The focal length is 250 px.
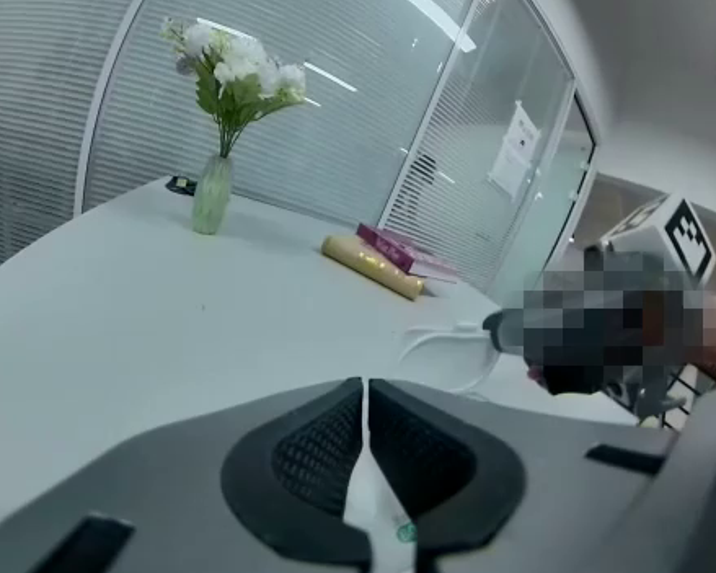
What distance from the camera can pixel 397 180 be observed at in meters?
0.955

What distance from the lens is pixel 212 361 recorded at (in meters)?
0.174

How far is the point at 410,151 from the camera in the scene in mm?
907

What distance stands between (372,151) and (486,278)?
124.4 centimetres

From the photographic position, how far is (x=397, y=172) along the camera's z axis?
939mm

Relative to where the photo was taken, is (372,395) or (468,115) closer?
(372,395)

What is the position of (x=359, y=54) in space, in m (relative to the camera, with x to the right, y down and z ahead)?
(0.001, -0.804, 0.644)

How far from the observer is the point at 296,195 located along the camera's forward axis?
828 mm

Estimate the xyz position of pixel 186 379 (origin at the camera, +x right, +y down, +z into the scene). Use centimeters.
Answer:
(-11.8, 6.7, 14.9)

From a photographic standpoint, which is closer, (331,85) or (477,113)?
(331,85)

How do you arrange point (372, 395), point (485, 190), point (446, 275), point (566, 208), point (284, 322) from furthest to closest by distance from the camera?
point (566, 208) → point (485, 190) → point (446, 275) → point (284, 322) → point (372, 395)

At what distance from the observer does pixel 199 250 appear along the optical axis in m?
0.314

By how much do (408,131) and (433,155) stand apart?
0.170 m

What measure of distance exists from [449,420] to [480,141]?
1361mm

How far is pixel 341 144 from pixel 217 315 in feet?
2.600

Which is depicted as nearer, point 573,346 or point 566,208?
point 573,346

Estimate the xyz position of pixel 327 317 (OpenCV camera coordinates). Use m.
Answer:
(-0.038, 0.038, 0.302)

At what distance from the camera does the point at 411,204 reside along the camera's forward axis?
3.445 ft

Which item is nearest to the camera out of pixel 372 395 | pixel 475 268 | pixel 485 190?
pixel 372 395

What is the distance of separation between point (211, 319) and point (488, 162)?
141.6cm

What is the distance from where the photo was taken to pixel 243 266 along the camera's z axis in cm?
33.0

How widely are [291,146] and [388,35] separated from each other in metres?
0.571

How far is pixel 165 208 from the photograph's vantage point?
39.2cm
